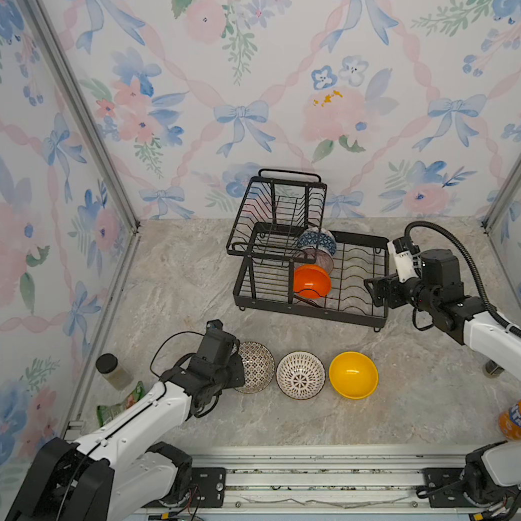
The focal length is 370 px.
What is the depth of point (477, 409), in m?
0.858
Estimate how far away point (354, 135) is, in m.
1.034
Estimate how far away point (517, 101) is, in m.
0.952
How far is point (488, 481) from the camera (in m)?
0.647
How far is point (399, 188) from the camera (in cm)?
116.9
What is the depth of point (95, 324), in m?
1.045
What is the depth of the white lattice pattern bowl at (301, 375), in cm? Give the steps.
Physical span ~ 11.2 cm
Endpoints: (301, 350), (301, 400)
Span in pixels = 400 - 350 = 50 px
Distance = focal length * physical span / span in pixels = 370 * 11.2 / 50 = 82.9 cm
